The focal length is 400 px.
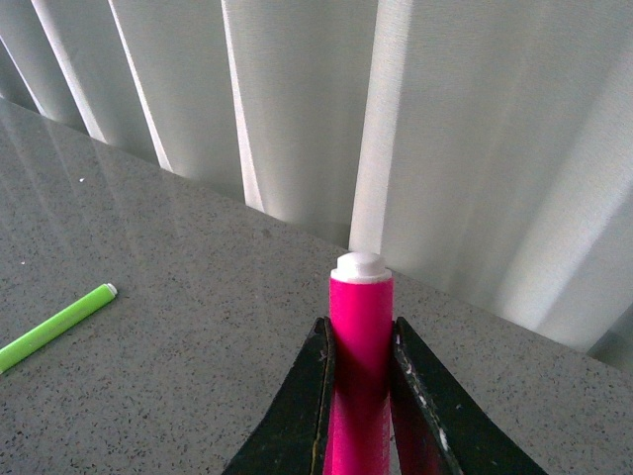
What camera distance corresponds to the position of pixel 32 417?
0.917 feet

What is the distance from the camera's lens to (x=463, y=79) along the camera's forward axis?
265 mm

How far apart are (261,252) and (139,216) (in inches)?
5.95

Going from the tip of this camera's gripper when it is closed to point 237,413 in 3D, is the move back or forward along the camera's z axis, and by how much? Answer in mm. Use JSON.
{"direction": "forward", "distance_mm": 180}

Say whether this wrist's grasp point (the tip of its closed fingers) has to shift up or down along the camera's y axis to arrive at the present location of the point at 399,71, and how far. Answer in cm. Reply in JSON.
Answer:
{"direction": "up", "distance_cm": 13.3}

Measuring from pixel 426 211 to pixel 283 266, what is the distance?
14.4cm

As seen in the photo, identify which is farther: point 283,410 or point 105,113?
point 105,113

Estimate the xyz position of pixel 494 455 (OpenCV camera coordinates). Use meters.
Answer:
(0.026, 0.032, 0.058)

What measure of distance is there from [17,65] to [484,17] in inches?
24.77

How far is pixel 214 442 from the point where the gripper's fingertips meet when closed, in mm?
214

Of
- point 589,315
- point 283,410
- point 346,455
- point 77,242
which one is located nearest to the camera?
point 283,410

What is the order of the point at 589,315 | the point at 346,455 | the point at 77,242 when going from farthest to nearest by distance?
the point at 77,242
the point at 589,315
the point at 346,455

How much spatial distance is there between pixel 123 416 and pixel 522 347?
1.024 feet

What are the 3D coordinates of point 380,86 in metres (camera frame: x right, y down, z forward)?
(0.044, -0.107, 0.271)

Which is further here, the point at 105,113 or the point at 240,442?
the point at 105,113

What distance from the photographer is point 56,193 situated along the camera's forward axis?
1.532ft

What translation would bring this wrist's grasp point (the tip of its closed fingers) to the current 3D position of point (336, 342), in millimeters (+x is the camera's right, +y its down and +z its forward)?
(-3, 0, -12)

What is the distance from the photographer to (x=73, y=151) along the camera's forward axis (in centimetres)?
53.0

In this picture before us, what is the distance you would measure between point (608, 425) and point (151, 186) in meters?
0.49

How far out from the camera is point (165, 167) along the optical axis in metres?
0.50

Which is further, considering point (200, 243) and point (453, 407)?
point (200, 243)

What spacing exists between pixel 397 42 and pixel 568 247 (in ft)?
0.61

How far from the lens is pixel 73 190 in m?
0.47

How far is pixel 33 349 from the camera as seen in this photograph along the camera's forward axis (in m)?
0.31

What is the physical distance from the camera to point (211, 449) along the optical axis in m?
0.26

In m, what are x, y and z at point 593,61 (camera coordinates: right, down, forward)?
(0.171, -0.112, 0.241)

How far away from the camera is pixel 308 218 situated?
1.494 feet
